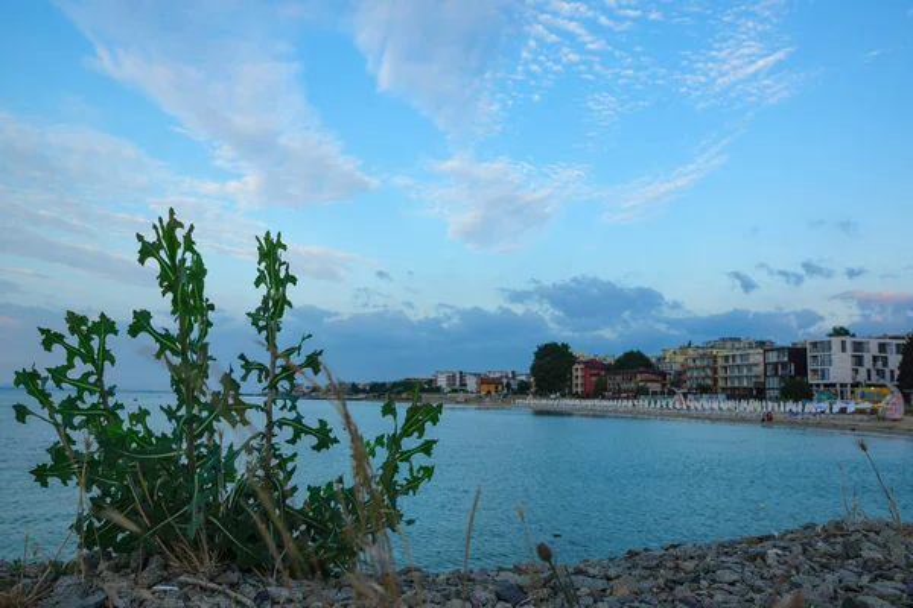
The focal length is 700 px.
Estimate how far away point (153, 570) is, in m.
4.996
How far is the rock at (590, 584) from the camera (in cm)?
622.7
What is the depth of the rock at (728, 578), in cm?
656.1
